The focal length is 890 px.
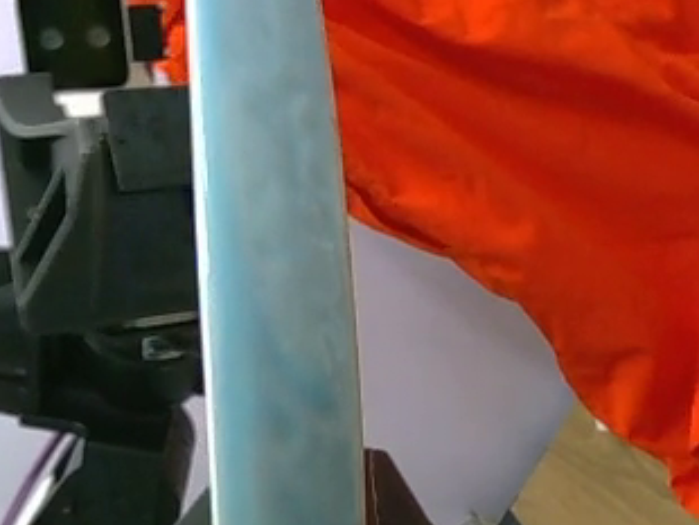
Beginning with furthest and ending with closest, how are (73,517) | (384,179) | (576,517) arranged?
(576,517), (384,179), (73,517)

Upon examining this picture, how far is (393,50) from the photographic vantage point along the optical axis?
53.5 centimetres

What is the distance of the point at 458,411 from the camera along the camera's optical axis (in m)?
0.77

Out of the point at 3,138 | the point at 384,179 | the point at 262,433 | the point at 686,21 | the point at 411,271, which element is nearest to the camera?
the point at 262,433

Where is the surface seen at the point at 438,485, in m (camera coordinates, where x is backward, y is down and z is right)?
(-0.781, 0.201, 0.080)

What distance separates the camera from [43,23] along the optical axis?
1.162 ft

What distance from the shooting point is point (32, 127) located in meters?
0.28

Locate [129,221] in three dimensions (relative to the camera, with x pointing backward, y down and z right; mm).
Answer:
(-270, -12, -66)

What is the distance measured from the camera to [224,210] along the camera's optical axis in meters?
0.09

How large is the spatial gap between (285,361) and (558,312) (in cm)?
45.2

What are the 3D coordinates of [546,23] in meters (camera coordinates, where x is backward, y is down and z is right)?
(-0.530, -0.137, 0.115)

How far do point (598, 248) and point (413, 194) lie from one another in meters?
0.12

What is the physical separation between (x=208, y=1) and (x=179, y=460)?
33.6cm

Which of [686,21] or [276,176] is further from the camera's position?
[686,21]

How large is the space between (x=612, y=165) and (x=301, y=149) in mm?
505

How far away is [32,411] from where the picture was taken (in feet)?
1.24

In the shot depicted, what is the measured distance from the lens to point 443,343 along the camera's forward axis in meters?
0.76

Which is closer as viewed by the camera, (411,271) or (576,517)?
(576,517)

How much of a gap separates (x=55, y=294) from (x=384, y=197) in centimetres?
26.7

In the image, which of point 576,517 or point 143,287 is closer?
point 143,287

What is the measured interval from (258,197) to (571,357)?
0.48m

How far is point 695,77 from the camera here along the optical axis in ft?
1.85

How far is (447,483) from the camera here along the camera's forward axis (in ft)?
2.56
